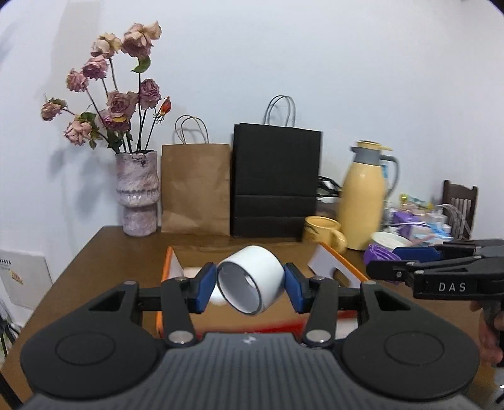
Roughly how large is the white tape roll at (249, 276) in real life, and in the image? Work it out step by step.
Physical span ≈ 3.9 cm
Opposite edges: (232, 254), (271, 304)
Span in the image = √((271 - 232)² + (304 - 254)²) = 63 px
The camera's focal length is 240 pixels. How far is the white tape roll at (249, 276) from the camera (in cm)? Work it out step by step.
Depth = focal length · physical span / span in the image = 240 · 3.9 / 63 = 14.9 cm
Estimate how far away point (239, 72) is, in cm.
65.3
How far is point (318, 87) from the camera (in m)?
0.711
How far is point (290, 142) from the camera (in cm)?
64.5
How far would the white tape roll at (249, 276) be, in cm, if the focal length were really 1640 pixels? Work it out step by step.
Depth = focal length · physical span / span in the image = 1640 · 3.9 / 63 = 101.5 cm
